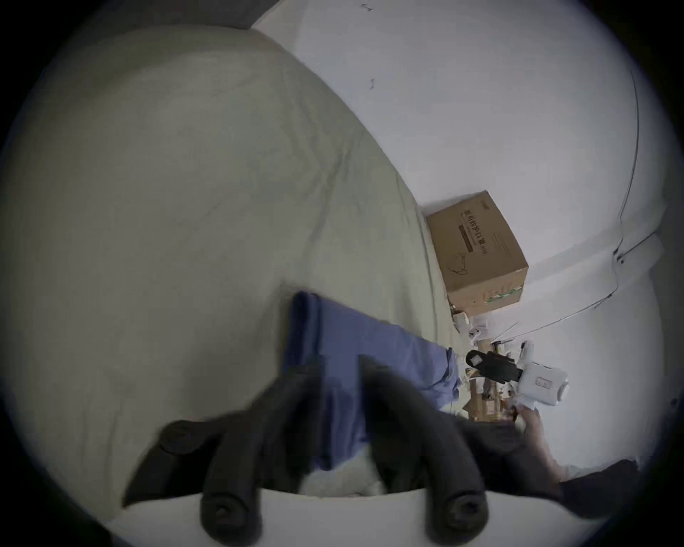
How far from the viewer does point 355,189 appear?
1.242 feet

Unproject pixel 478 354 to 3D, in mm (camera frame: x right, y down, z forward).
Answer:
(288, 169, 343)

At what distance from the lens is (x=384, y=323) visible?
0.981ft

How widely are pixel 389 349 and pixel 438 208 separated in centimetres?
128.6

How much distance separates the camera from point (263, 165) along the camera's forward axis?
0.195 m

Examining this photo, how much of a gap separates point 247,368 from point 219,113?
266 mm

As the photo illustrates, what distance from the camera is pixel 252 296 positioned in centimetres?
14.6

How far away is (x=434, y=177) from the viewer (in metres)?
1.046

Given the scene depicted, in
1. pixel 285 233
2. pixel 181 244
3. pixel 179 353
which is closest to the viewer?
pixel 179 353

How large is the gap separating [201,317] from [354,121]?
870 mm

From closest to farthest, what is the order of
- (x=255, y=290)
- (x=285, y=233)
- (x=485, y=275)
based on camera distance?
(x=255, y=290)
(x=285, y=233)
(x=485, y=275)

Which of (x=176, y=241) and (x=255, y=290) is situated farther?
(x=255, y=290)

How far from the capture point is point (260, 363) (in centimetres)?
13.2

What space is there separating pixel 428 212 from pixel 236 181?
1.369 meters

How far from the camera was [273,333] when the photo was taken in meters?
0.149

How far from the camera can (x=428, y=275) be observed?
27.21 inches

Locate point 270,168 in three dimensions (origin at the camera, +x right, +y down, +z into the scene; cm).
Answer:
(-8.2, -12.1, 20.2)

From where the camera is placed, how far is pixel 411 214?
0.817 meters

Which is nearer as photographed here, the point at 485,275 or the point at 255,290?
the point at 255,290

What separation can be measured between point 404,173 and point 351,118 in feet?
1.689

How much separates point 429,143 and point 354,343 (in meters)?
1.108

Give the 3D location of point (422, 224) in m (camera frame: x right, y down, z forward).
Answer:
(0.423, -0.265, 1.000)

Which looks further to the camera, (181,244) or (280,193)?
(280,193)
